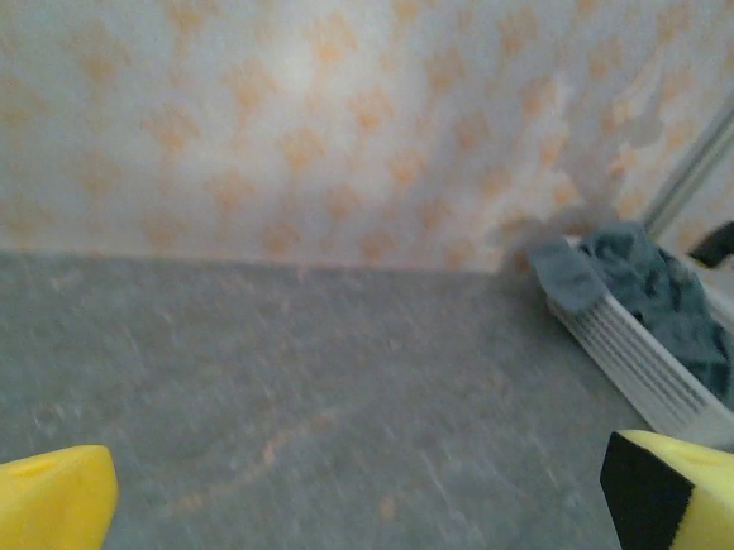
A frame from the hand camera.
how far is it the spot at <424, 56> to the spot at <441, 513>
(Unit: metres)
0.469 m
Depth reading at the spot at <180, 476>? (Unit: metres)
0.390 m
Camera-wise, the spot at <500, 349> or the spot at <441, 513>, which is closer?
The spot at <441, 513>
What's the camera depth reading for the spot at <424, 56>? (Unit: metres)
0.553 m
